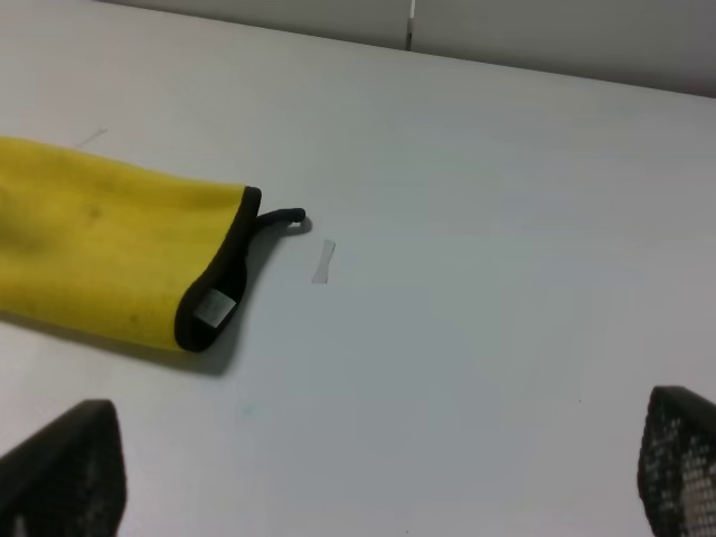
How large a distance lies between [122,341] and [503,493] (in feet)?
0.781

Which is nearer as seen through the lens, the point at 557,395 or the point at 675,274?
the point at 557,395

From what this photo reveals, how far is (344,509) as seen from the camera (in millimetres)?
347

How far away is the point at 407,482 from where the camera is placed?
0.358m

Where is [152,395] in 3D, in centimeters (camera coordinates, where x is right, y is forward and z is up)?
(-11.6, 38.7, -7.0)

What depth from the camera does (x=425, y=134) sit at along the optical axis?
55.7 centimetres

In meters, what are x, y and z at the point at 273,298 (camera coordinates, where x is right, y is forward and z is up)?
(-0.054, 0.437, -0.017)

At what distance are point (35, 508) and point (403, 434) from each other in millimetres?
300

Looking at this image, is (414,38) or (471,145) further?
(414,38)

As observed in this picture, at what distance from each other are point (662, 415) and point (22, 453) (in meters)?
0.099

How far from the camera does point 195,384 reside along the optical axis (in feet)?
1.290

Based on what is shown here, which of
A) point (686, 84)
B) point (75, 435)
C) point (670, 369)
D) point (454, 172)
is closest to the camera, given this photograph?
point (75, 435)

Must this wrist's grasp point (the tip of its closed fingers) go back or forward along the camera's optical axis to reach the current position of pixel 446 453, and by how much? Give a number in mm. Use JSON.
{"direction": "forward", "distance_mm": 250}

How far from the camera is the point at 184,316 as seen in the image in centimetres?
38.4

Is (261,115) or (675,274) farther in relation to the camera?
(261,115)

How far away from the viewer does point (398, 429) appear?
378mm

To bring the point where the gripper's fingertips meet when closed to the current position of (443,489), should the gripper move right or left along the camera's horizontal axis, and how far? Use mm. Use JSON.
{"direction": "right", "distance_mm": 41}

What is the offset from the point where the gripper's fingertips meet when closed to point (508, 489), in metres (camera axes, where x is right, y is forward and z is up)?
(0.076, 0.238, -0.084)

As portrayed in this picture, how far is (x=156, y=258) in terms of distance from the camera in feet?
1.423

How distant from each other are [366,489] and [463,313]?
0.134 metres

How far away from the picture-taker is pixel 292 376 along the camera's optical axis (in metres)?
0.399

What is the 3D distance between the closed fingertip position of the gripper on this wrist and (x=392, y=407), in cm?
27.2

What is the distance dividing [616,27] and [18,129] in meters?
0.511

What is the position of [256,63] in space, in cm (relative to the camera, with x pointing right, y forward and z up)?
(-9.0, 61.7, 19.0)

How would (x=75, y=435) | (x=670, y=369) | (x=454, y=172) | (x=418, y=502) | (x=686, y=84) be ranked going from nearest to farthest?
(x=75, y=435)
(x=418, y=502)
(x=670, y=369)
(x=454, y=172)
(x=686, y=84)

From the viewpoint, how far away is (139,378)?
15.52 inches

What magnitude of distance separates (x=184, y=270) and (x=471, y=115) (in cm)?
28.9
